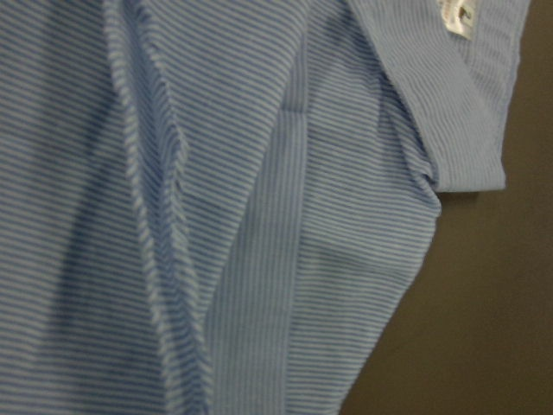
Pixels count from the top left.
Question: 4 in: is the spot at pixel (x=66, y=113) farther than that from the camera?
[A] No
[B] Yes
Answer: B

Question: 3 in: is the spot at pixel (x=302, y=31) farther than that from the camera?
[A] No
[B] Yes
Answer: B

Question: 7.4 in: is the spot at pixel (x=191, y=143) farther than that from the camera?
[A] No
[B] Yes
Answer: A

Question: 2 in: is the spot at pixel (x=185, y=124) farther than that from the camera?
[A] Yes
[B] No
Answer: A

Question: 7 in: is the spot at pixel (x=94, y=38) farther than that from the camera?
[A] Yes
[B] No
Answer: B

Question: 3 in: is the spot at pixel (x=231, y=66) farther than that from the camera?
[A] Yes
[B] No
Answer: A

